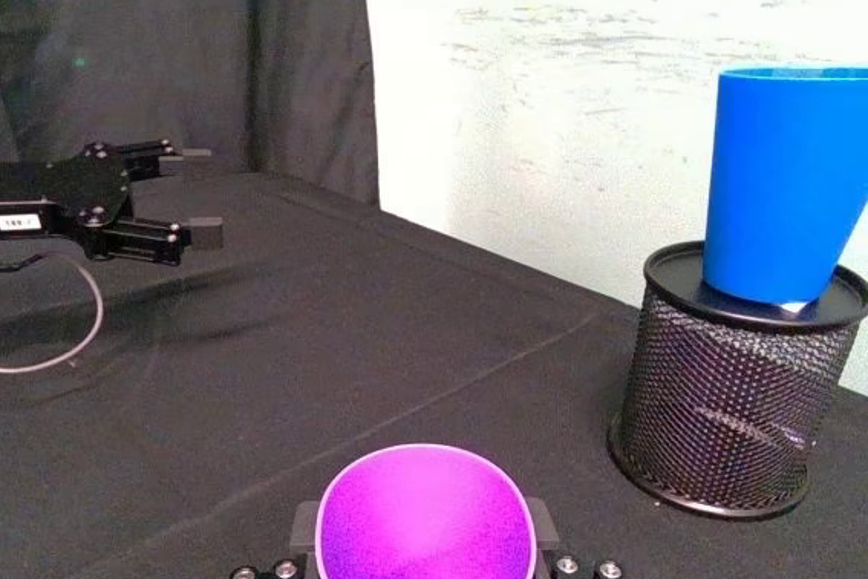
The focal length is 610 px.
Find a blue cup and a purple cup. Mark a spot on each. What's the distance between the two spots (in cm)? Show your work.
Blue cup: at (784, 189), depth ~ 21.1 cm
Purple cup: at (420, 550), depth ~ 17.4 cm
Difference across the image ~ 17.4 cm
Depth difference = 21.1 - 17.4 = 3.7 cm
Total distance = sqrt(difference across the image**2 + depth difference**2) = sqrt(17.4**2 + 3.7**2) = 17.8 cm
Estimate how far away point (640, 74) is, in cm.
67.1
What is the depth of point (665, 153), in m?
0.67
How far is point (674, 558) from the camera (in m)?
0.25
